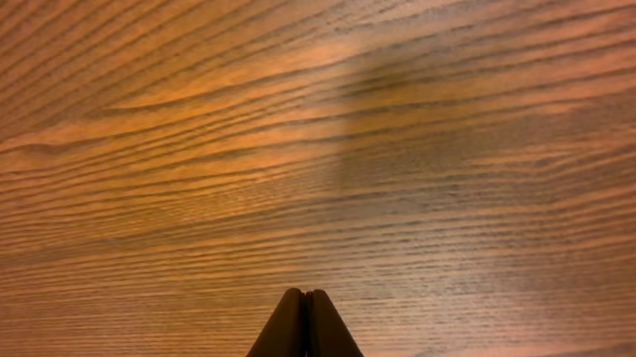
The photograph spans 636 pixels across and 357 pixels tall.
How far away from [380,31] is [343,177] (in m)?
0.065

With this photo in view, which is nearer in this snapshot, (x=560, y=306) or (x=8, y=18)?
(x=560, y=306)

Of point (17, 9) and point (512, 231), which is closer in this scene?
point (512, 231)

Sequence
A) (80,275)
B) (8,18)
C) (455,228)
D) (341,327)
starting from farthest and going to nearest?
(80,275)
(8,18)
(455,228)
(341,327)

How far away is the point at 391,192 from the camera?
16.3cm

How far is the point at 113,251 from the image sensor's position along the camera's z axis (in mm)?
212

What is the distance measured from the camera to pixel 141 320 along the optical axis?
0.731 ft

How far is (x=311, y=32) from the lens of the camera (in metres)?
0.151

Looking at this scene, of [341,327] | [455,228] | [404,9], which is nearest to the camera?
[341,327]

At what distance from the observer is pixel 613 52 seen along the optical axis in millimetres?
131

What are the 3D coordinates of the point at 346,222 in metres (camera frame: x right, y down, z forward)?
(0.014, 0.022, 0.172)

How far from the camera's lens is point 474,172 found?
15.3 cm

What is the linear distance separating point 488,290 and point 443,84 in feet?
0.321

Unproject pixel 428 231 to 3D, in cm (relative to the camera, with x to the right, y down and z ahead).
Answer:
(5.1, 2.5, 16.5)

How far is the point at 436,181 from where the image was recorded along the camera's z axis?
158 millimetres

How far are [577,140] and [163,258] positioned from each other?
8.40 inches

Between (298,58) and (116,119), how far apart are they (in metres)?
0.107

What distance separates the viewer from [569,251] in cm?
15.3

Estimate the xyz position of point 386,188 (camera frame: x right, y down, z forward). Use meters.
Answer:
(0.031, 0.005, 0.163)

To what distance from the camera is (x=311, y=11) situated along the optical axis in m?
0.149

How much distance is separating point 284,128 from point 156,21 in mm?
81

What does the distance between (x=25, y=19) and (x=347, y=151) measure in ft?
0.611
